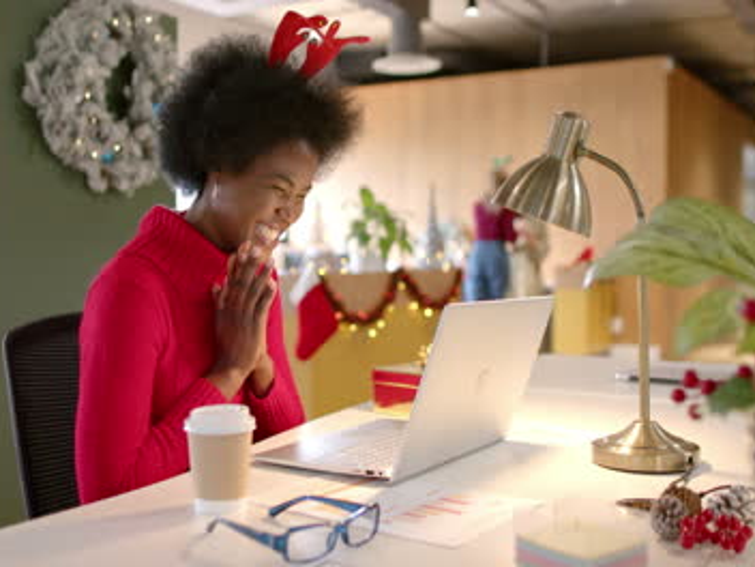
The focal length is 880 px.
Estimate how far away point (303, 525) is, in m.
0.883
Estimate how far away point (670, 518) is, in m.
0.891
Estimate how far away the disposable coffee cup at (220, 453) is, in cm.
98.6
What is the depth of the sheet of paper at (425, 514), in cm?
101.9
